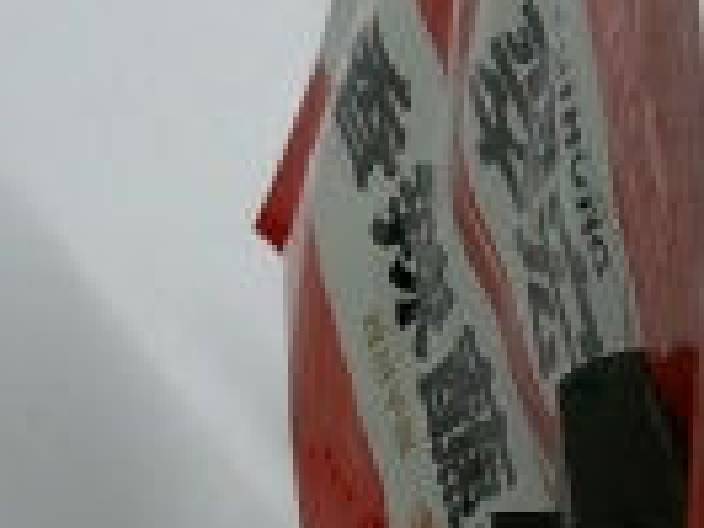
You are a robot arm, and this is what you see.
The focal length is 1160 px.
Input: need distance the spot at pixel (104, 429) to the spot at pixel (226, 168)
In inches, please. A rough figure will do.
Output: roughly 4 inches
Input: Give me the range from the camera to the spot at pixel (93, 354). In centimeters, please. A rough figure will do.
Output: roughly 39 centimeters
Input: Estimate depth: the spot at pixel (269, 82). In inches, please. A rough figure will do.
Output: roughly 17 inches
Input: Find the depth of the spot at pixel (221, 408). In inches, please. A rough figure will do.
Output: roughly 15 inches
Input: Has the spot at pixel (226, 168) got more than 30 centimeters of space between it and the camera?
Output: yes
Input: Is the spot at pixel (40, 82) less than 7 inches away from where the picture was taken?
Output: no
